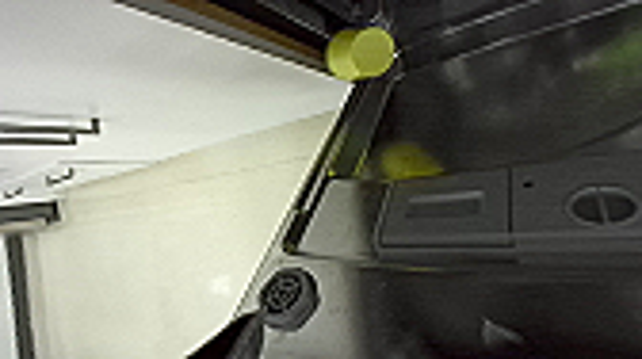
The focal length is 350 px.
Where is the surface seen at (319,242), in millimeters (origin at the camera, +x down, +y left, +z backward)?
(69, 1, -377)

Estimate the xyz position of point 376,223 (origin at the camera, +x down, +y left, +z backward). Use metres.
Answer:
(0.046, -0.058, -0.357)

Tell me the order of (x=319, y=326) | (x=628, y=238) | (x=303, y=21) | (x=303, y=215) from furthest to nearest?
(x=303, y=21)
(x=303, y=215)
(x=319, y=326)
(x=628, y=238)

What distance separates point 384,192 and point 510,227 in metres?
0.148

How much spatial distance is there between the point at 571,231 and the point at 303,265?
227 mm

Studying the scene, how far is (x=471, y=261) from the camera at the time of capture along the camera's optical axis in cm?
27.1

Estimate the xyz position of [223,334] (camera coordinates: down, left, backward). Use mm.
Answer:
(43, 27, -96)

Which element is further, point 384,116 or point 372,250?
point 384,116

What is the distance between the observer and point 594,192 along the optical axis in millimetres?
251

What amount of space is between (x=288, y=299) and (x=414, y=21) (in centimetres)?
56.9

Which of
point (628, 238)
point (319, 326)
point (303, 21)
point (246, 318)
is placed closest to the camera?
point (246, 318)

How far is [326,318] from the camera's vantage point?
288 millimetres

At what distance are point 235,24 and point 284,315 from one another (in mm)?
362

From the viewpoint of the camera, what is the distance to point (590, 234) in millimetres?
231

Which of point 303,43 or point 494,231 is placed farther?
point 303,43

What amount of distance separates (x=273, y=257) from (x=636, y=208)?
0.314 m

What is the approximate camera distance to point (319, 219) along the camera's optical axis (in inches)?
15.99

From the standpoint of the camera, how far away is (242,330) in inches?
3.69

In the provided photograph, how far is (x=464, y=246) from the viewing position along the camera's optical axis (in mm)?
280

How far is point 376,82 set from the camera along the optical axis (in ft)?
2.033

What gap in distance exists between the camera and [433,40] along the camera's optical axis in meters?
0.614

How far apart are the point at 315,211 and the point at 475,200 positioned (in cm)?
18.6

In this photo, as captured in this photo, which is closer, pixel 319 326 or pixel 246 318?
pixel 246 318
